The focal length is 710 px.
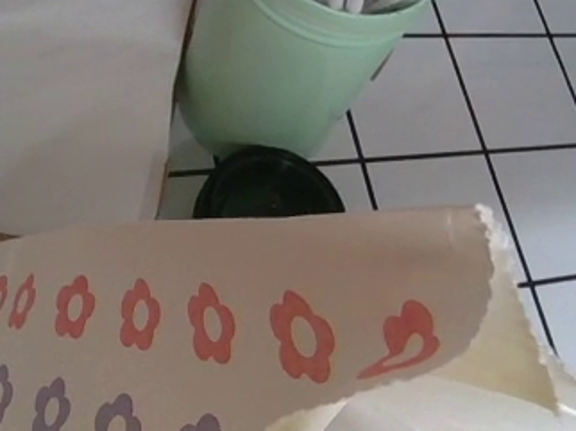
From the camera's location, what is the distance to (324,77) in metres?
0.360

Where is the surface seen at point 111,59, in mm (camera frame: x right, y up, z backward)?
(-100, 88, -399)

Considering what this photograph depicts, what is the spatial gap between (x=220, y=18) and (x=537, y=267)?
27.7 cm

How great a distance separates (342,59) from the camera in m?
0.346

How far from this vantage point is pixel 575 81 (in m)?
0.573

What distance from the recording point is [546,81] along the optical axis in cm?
56.3

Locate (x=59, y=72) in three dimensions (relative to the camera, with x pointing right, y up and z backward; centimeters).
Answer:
(-12.6, 7.9, -38.7)

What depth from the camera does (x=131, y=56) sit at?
0.404 m

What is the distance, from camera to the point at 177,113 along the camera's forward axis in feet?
1.474

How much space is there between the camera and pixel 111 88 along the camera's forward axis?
1.288 feet

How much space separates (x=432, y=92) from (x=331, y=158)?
104mm

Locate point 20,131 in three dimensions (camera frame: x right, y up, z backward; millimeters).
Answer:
(-140, 44, -365)

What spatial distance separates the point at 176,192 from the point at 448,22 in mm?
267

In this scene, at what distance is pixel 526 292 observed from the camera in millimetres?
479

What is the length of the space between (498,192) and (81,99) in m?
0.291

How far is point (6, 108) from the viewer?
14.54 inches
